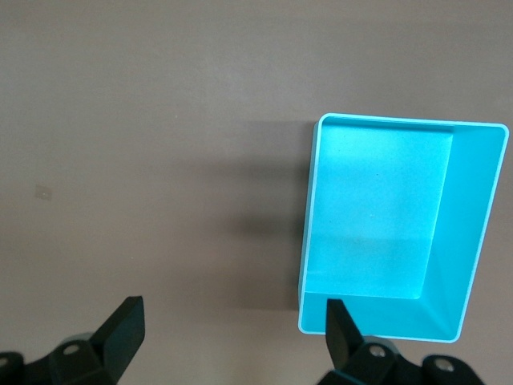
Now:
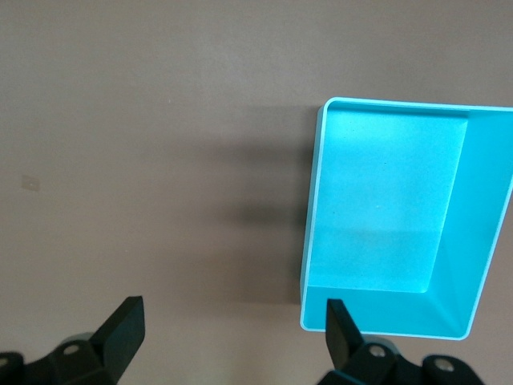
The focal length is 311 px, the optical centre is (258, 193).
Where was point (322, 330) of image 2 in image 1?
[321, 332]
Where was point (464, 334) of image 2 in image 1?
[455, 336]
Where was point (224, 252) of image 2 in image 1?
[226, 259]
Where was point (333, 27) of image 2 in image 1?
[327, 50]
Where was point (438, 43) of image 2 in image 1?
[423, 65]
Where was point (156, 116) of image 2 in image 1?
[163, 130]
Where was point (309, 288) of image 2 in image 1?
[306, 294]
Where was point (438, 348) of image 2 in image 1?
[433, 354]
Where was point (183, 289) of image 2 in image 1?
[186, 295]
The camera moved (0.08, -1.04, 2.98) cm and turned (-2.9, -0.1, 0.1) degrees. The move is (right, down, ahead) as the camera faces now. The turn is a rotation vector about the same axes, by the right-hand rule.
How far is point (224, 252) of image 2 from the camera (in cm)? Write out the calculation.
In image 1: (226, 259)
Lens distortion: small
With the camera's turn undone = (226, 259) rotated by (2.9, 0.1, -0.1) degrees = (227, 243)
Disparity in y = 243 - 252 = -9 px, too small to triangulate
Estimated depth ≈ 52.3 cm
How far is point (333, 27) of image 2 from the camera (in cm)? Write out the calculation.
In image 1: (327, 50)
Lens distortion: small
With the camera's turn undone = (327, 50) rotated by (2.9, 0.1, -0.1) degrees = (329, 30)
Disparity in x = 329 - 333 = -4 px, too small to triangulate
Estimated depth ≈ 43.0 cm
